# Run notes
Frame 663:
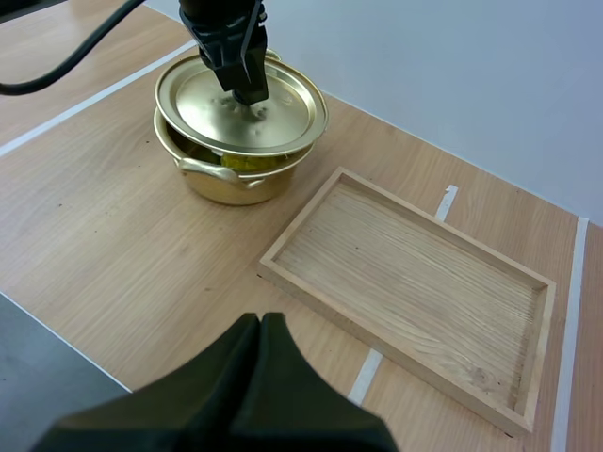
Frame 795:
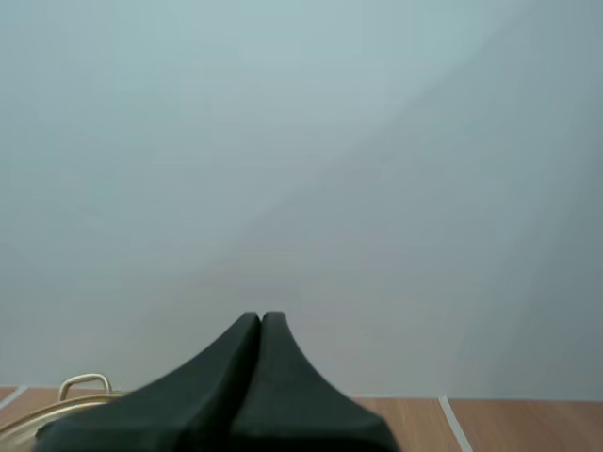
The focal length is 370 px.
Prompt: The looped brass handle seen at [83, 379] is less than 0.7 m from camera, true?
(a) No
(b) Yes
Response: (b)

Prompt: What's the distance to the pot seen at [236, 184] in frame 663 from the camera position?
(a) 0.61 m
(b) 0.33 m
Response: (b)

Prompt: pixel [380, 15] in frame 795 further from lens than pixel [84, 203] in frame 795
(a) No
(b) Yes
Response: (a)

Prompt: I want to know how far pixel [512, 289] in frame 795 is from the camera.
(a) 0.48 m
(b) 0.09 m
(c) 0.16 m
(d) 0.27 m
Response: (a)

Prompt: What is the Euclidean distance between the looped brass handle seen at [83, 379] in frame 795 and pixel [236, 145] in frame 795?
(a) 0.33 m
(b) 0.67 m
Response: (a)

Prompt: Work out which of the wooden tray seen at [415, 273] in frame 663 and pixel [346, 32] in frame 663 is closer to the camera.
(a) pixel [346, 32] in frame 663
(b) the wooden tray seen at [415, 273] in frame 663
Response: (b)

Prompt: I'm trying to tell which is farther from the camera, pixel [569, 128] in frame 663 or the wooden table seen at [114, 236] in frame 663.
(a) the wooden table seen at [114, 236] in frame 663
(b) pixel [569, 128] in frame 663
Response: (b)

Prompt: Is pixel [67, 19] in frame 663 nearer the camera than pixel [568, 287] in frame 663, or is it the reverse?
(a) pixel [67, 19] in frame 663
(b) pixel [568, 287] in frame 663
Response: (b)

